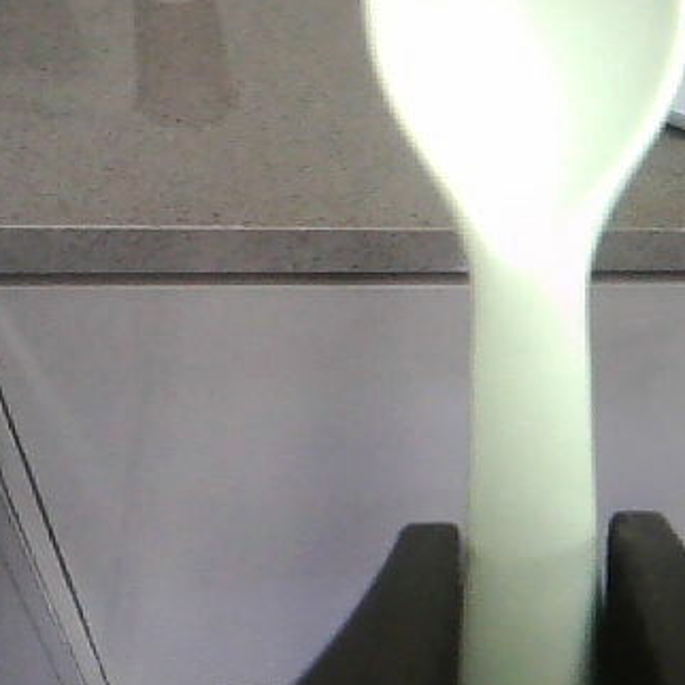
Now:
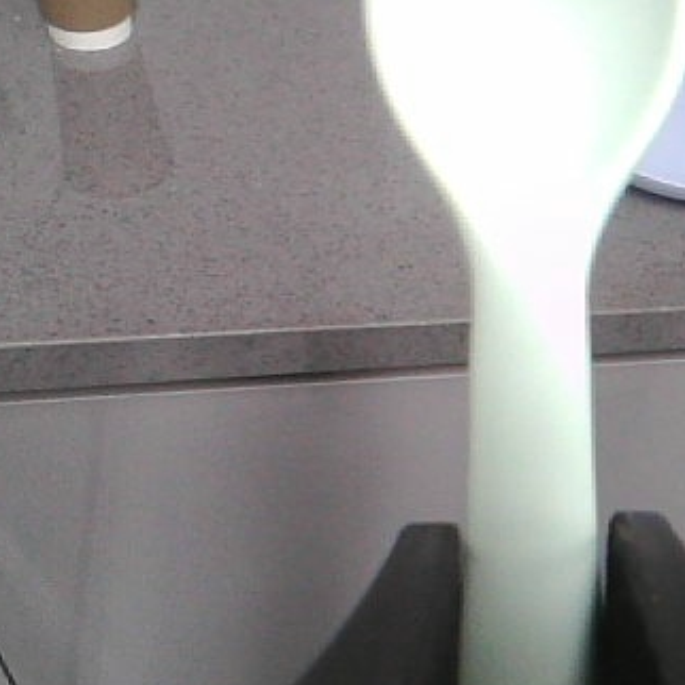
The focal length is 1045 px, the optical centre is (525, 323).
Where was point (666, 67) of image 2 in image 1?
moved
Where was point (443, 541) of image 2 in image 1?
on the gripper
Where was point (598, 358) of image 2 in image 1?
[621, 276]
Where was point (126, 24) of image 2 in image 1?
out of view
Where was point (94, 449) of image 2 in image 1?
[159, 336]
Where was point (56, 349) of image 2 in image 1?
[132, 233]
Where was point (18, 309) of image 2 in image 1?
[99, 197]
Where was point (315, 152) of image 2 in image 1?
[369, 79]
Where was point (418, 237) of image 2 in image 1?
hidden
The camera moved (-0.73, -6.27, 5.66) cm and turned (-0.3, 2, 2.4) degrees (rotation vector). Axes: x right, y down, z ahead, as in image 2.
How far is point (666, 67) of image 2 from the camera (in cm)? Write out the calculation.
In image 1: it moved, so can't triangulate
Estimated depth ≈ 13.0 cm
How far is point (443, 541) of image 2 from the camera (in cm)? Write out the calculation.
In image 1: it moves with the camera, so can't triangulate
Estimated depth ≈ 10.6 cm
